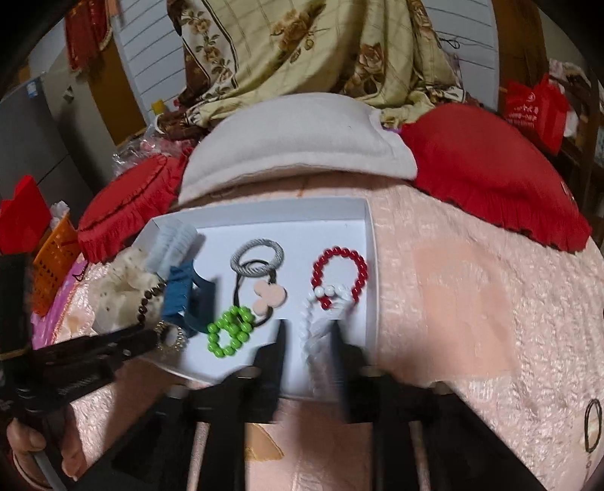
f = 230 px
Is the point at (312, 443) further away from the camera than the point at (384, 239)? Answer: No
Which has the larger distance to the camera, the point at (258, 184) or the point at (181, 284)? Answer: The point at (258, 184)
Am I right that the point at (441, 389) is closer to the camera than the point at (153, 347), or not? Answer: Yes
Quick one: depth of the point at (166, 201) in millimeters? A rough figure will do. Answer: 340mm
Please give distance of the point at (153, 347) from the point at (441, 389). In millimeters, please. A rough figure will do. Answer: 209mm
